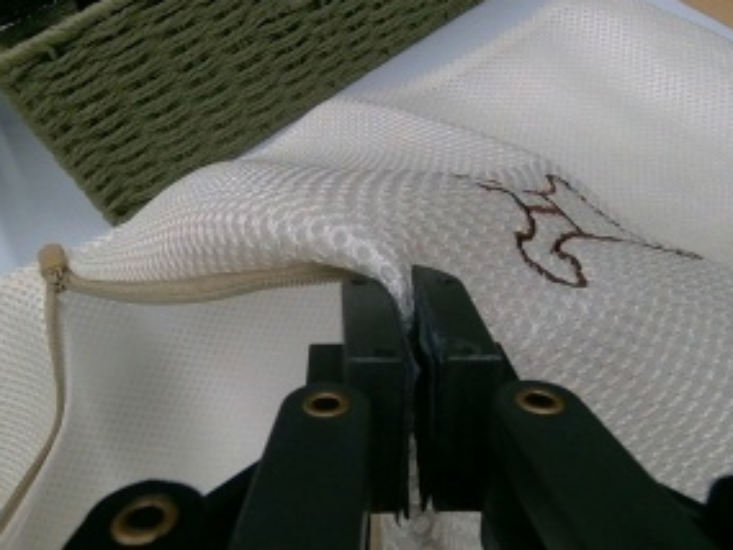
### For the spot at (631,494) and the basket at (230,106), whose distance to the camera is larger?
the basket at (230,106)

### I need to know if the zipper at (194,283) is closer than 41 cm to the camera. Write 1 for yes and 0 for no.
1

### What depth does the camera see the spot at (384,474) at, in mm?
80 mm

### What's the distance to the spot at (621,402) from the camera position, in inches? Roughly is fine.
7 in

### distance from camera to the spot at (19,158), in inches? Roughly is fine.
15 in

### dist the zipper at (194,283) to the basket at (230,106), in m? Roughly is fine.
0.18 m

